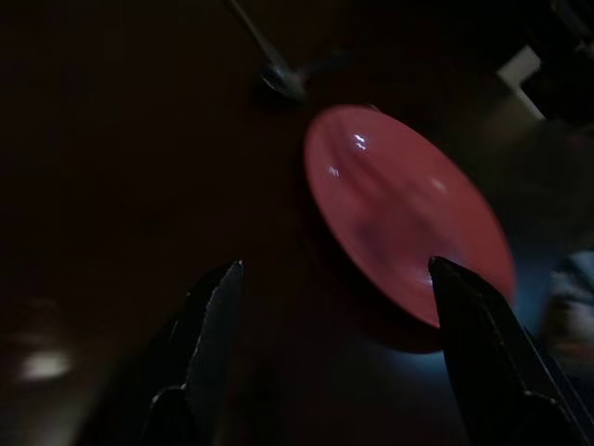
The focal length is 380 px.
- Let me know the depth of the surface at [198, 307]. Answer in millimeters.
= 81
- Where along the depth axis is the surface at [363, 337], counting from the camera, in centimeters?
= 20.8
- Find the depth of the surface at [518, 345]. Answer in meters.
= 0.072
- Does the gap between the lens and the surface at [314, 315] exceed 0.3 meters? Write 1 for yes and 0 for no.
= 0
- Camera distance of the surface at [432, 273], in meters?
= 0.106
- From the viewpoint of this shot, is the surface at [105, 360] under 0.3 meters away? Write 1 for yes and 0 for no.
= 1
